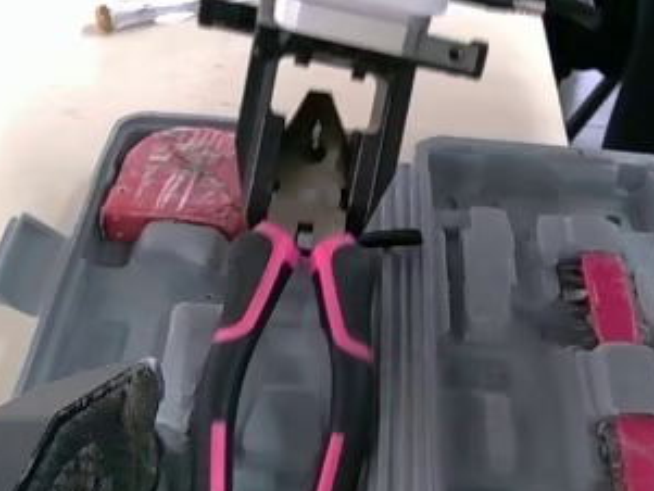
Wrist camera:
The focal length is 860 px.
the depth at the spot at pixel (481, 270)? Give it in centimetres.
The camera is 31.4cm from the spot at pixel (481, 270).
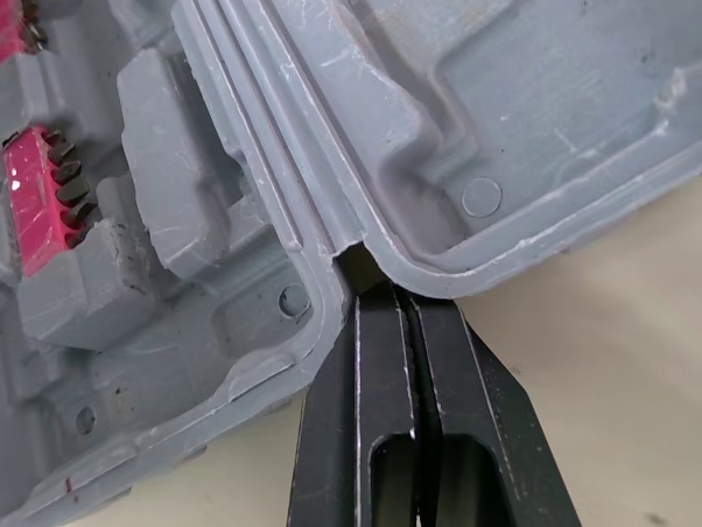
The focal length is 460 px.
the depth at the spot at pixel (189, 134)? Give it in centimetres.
The camera is 11.8cm from the spot at pixel (189, 134).
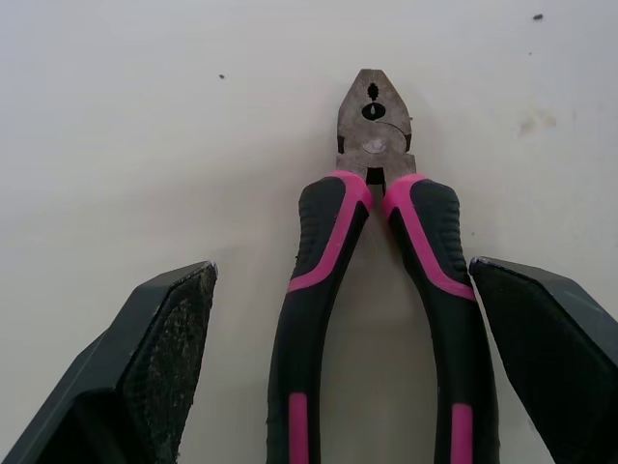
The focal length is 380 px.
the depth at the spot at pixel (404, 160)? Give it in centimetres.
The camera is 12.6cm from the spot at pixel (404, 160).
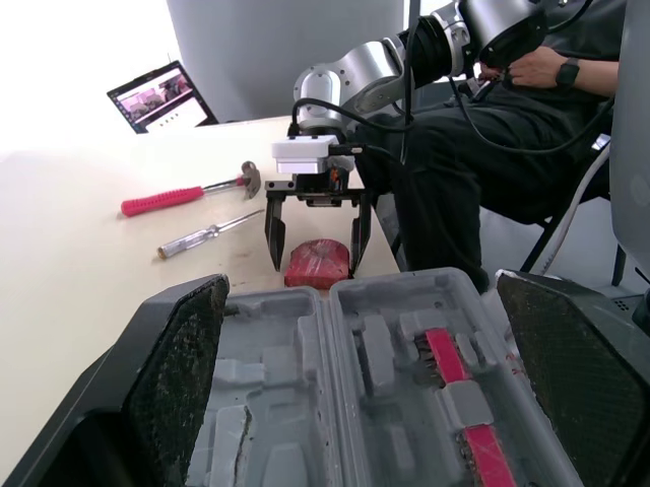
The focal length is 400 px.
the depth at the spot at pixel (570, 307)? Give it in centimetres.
The camera is 7.4cm from the spot at pixel (570, 307).
